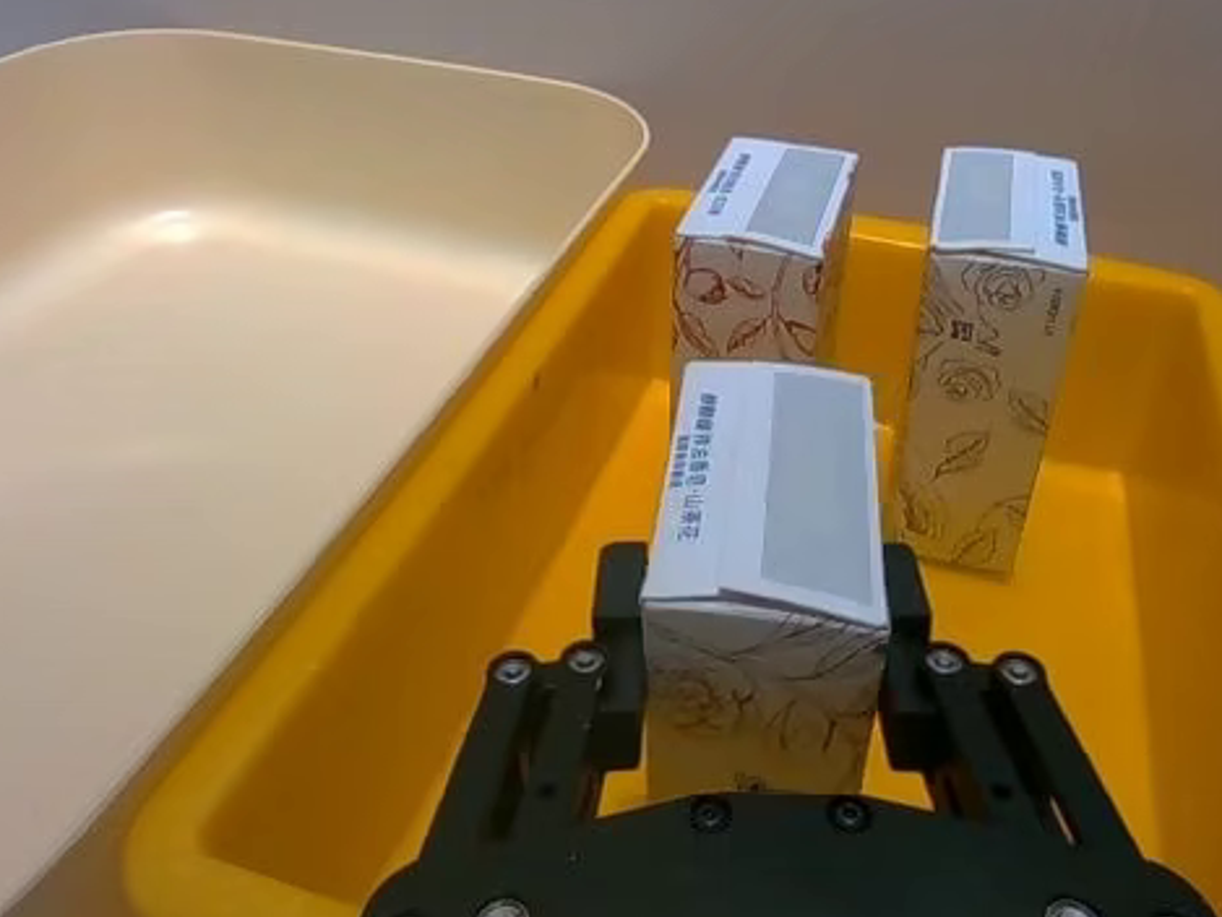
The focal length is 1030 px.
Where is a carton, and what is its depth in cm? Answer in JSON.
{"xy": [1007, 246], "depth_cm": 22.9}
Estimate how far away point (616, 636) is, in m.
0.153
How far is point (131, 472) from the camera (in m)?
0.310
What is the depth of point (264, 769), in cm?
15.7
